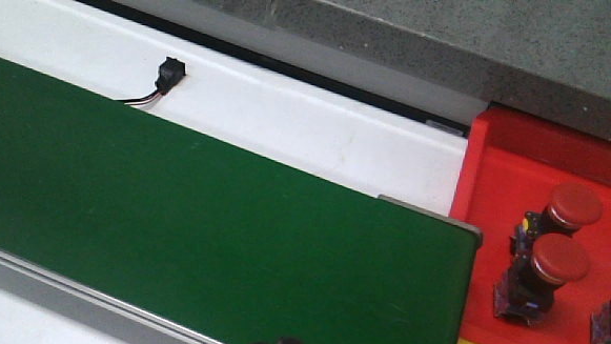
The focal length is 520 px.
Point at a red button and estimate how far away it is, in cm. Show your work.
Location: (561, 258)
Endpoints: (532, 258), (588, 258)
Span in pixels = 588 - 532 = 56 px
Physical span ~ 3.7 cm
Distance = focal length * physical span / span in pixels = 520 * 3.7 / 56 = 34.4 cm
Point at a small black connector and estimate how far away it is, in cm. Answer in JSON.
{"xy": [172, 71], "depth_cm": 51.4}
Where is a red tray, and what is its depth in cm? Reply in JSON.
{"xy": [521, 155], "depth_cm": 50.5}
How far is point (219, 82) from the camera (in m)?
0.529
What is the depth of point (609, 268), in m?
0.446
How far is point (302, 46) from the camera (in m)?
0.516
